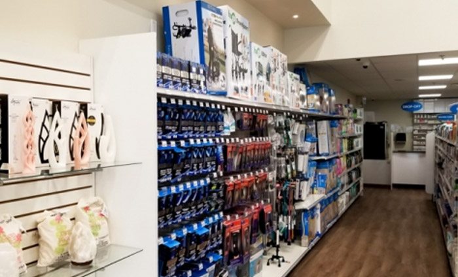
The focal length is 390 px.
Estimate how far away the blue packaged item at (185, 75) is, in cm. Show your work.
Edge pixels: (184, 59), (185, 91)
Actual size ≈ 20.3 cm
Apparent size = √((185 − 184)² + (91 − 59)²) = 32 px
Depth = focal length × actual size ÷ apparent size = 390 × 20.3 ÷ 32 = 247.4 cm
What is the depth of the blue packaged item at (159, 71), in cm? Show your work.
Edge pixels: (158, 52), (159, 87)
Actual size ≈ 20.6 cm
Apparent size = √((159 − 158)² + (87 − 52)²) = 35 px
Depth = focal length × actual size ÷ apparent size = 390 × 20.6 ÷ 35 = 229.5 cm
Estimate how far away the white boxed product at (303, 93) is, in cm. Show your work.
Edge pixels: (302, 81), (302, 108)
Actual size ≈ 38.5 cm
Apparent size = 108 − 81 = 27 px
Depth = focal length × actual size ÷ apparent size = 390 × 38.5 ÷ 27 = 556.1 cm
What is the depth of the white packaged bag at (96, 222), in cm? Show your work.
Edge pixels: (95, 196), (98, 246)
Actual size ≈ 28.0 cm
Apparent size = √((98 − 95)² + (246 − 196)²) = 50 px
Depth = focal length × actual size ÷ apparent size = 390 × 28.0 ÷ 50 = 218.4 cm
